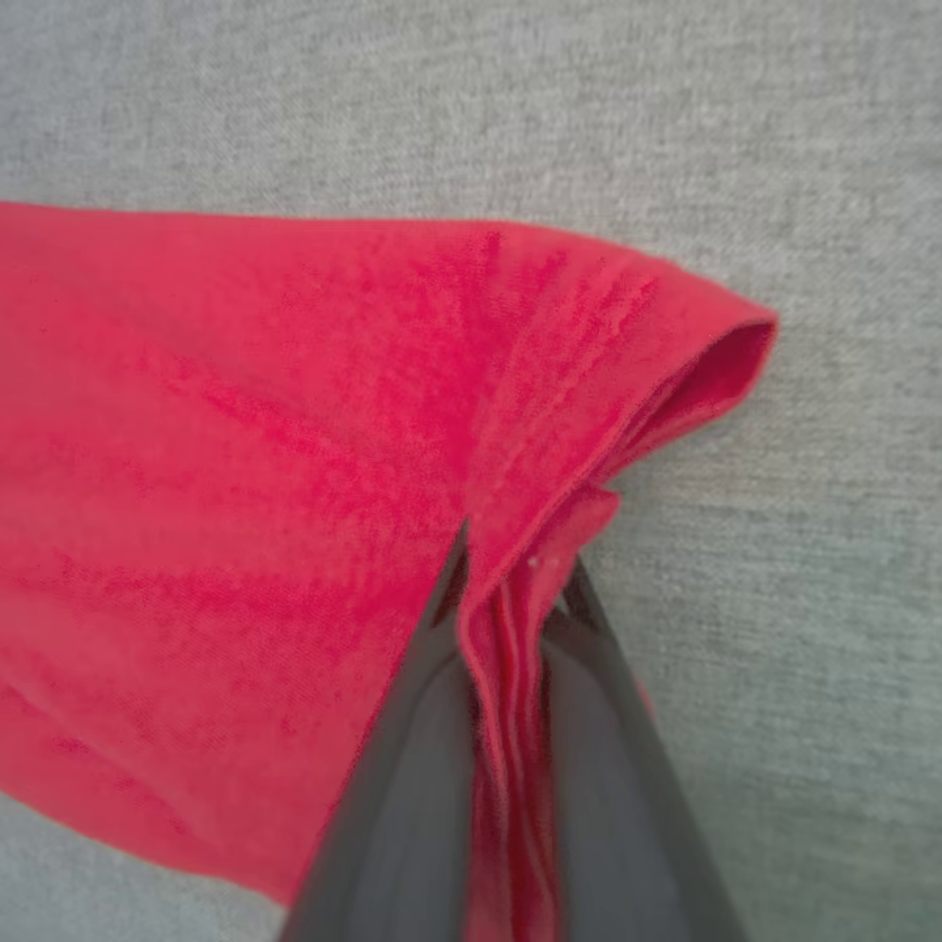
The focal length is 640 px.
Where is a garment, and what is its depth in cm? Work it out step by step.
Location: (90, 449)
Edge pixels: (104, 841), (221, 217)
Size in pixels = sqrt((221 - 104)**2 + (841 - 217)**2) = 635 px
True size ~ 13.6 cm
Distance = focal length * true size / size in pixels = 640 * 13.6 / 635 = 13.7 cm
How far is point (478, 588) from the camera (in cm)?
8.1
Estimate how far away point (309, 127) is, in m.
0.120
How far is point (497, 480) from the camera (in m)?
0.096
